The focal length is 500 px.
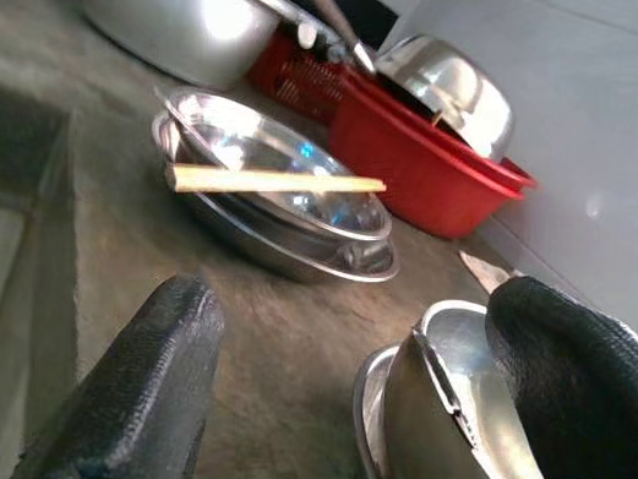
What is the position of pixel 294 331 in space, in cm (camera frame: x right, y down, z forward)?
(-1.3, 4.9, 26.2)

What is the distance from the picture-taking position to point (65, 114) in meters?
0.33

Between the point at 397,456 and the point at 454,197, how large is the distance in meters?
0.43

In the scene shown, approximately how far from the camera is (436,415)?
0.486 ft

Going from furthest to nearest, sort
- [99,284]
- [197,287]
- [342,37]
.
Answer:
[342,37] → [99,284] → [197,287]

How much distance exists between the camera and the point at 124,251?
0.776 feet

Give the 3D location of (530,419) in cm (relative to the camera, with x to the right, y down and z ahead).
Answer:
(3.6, 3.1, 8.4)

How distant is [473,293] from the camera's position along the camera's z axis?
1.641 feet

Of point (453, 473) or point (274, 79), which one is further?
point (274, 79)

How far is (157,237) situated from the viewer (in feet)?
0.86

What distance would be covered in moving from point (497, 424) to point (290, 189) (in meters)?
0.15

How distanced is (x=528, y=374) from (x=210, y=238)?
232 millimetres

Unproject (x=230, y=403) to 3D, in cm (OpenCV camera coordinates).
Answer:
(-3.5, 6.5, 19.4)

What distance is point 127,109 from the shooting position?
0.39 m

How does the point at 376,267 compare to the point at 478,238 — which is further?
the point at 478,238

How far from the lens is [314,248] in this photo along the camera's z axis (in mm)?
276

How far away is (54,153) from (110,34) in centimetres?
23.4

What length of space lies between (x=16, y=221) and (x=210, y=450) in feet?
0.94

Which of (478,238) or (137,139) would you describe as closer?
(137,139)

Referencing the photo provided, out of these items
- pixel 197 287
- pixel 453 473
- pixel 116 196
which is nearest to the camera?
pixel 197 287

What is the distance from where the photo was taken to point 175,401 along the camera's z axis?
0.223 feet

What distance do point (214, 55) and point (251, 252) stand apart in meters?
0.33

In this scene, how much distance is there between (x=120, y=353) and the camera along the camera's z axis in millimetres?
68
